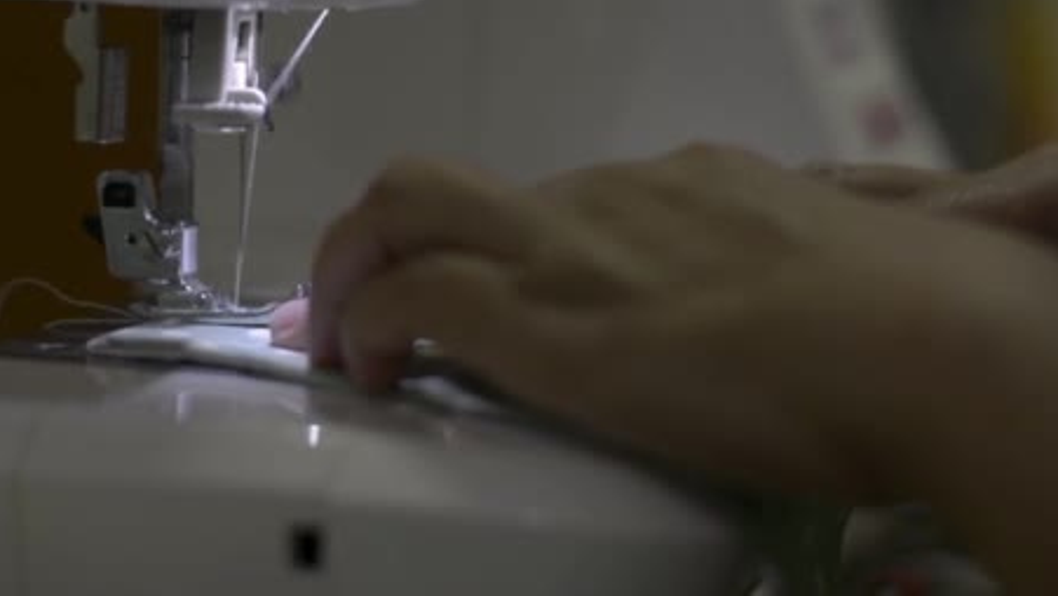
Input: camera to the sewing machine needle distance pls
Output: Roughly 37.5 centimetres
